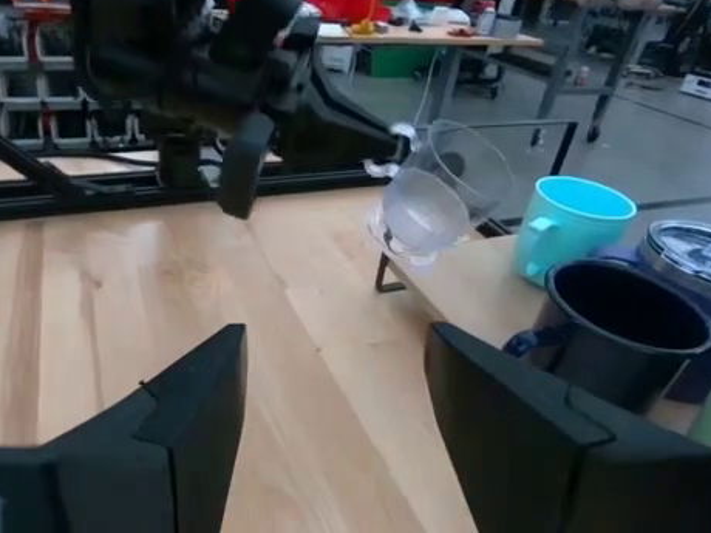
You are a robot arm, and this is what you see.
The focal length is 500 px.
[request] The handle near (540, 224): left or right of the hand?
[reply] Right.
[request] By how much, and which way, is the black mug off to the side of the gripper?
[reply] Right 19.2cm.
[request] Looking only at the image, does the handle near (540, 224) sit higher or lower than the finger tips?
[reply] Higher.
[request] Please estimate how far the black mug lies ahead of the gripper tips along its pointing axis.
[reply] 15.9cm.
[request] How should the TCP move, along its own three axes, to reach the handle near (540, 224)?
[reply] Right 21.0cm / down 7.1cm / forward 31.9cm.
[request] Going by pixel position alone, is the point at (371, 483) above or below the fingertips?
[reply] Below.
